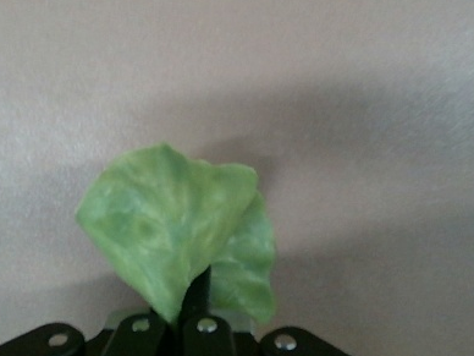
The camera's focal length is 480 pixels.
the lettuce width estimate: 0.055 m.
